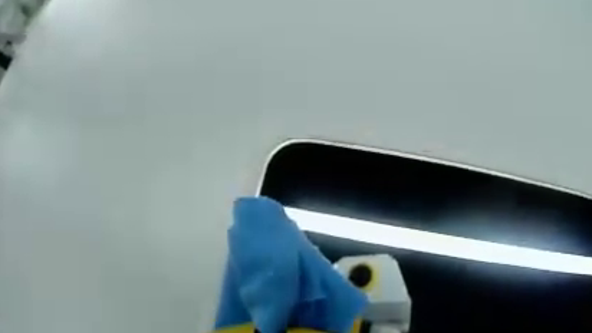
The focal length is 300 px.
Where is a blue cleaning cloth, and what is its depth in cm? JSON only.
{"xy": [282, 284], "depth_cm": 10.2}
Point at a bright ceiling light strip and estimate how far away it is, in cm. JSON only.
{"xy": [332, 226], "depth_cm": 13.6}
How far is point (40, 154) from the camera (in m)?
0.248
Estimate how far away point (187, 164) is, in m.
0.177
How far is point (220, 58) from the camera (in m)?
0.195
